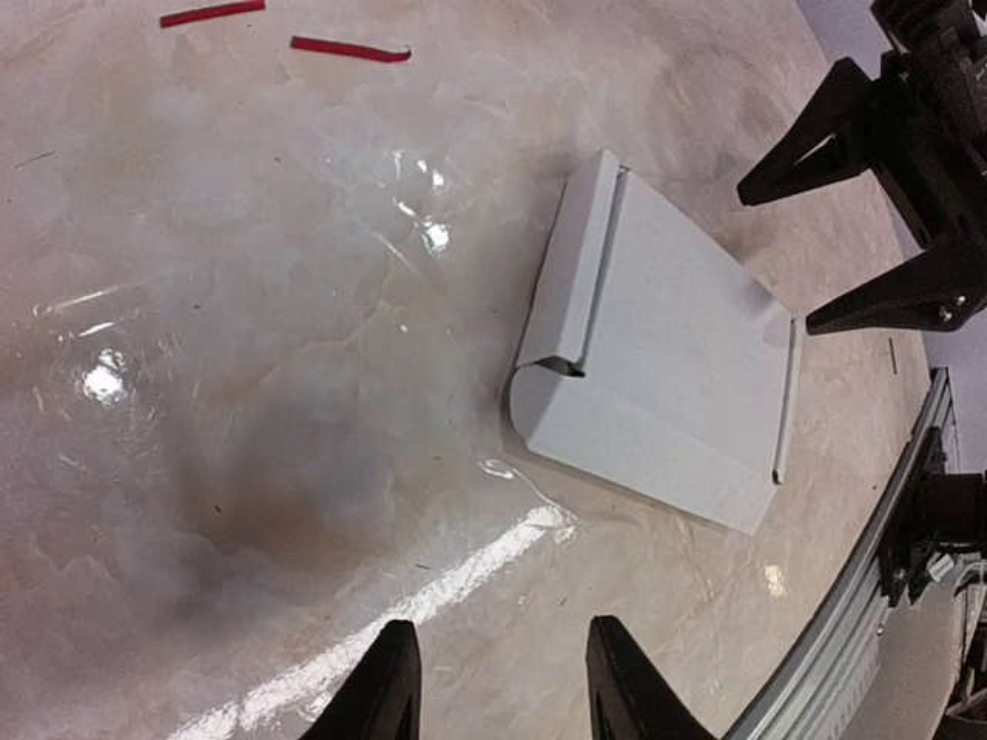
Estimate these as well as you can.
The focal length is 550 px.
2 inches forward along the gripper axis — would that still leave it short of the strip at (310,45)?
Answer: yes
In which direction and by how much should the end effector translate sideways to align with the strip at (310,45) in inches? Leave out the unit. Positive means right.
Answer: -2.4
What is the vertical displacement of the strip at (310,45) from the gripper axis in the tool frame in inches? Leave out the unit. Count down as positive.
Answer: -4.6
